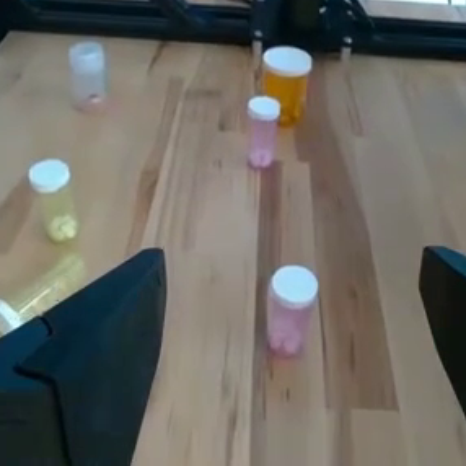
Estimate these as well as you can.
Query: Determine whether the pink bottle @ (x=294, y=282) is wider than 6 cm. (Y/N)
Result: N
